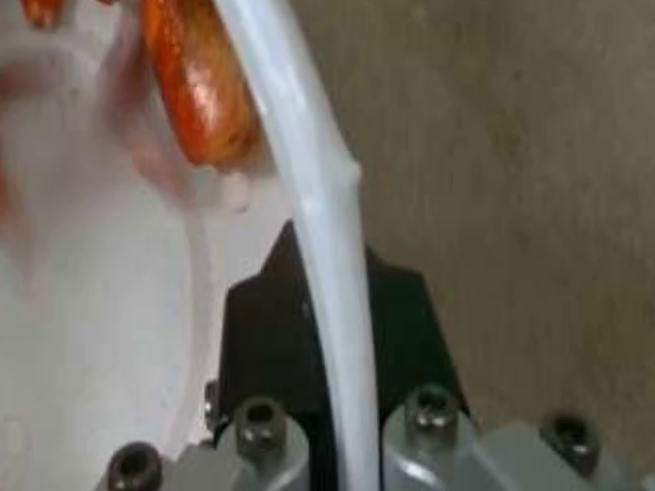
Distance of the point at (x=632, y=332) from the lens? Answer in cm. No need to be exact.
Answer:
Approx. 72 centimeters.
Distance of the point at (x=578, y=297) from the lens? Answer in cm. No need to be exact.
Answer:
Approx. 73 centimeters.
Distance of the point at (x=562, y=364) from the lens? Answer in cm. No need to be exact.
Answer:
Approx. 75 centimeters.
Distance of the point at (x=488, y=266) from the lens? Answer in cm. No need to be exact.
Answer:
Approx. 76 centimeters.
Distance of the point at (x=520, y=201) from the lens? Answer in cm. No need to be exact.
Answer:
Approx. 73 centimeters.
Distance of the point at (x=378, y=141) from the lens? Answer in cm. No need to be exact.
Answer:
Approx. 77 centimeters.
